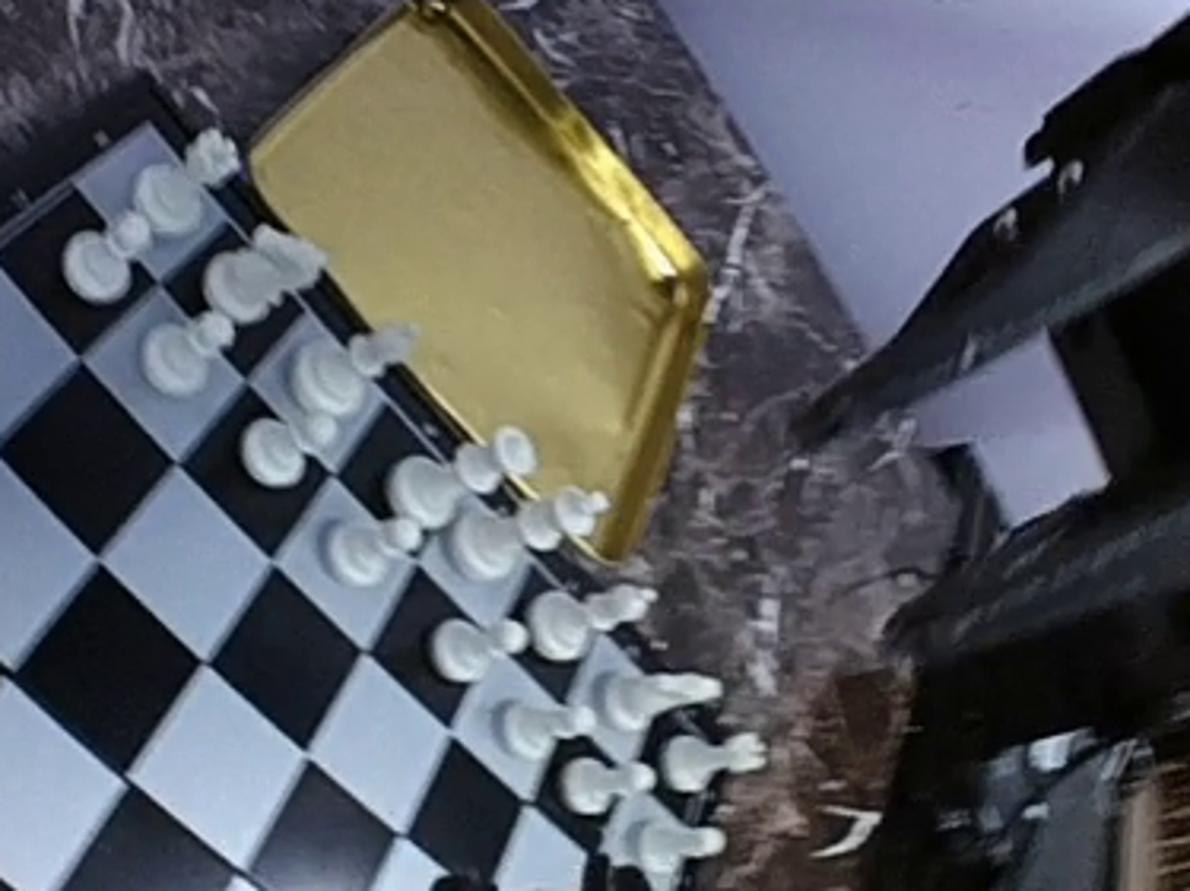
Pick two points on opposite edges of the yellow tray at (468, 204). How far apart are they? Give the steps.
Physical span ≈ 18.0 cm
Opposite edges: (341, 59), (671, 448)
Span in pixels = √((671 − 341)² + (448 − 59)²) = 510 px
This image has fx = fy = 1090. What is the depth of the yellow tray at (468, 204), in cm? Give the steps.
Depth = focal length × physical span / span in pixels = 1090 × 18.0 / 510 = 38.5 cm
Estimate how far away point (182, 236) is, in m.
0.259
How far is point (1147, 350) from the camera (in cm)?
17.1
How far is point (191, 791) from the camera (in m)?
0.201
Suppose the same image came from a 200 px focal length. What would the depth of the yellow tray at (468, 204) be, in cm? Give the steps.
Depth = focal length × physical span / span in pixels = 200 × 18.0 / 510 = 7.1 cm
